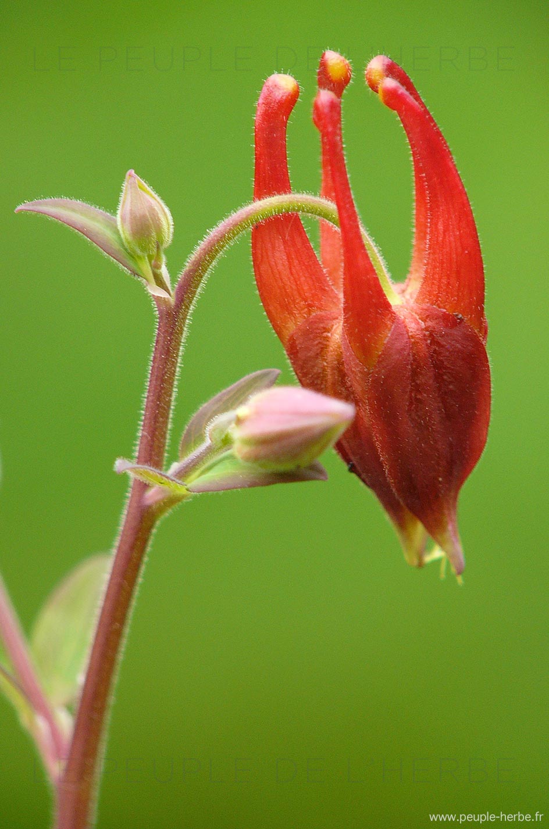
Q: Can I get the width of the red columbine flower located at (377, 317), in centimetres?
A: It's about 1.4 centimetres across.
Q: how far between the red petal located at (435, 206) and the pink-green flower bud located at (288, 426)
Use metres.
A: I'd say 0.021 metres.
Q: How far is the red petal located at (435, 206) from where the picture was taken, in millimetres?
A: Estimated at 98 millimetres.
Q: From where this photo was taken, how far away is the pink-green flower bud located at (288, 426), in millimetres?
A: Looks like 86 millimetres.
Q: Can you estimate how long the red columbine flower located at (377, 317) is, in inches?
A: Estimated 1.4 inches.
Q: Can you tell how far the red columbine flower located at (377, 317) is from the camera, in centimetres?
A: Its depth is about 9.3 centimetres.
